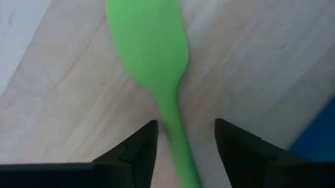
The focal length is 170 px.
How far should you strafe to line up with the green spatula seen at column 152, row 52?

The TCP must translate sideways to align with the green spatula seen at column 152, row 52, by 0.8 in to the left.

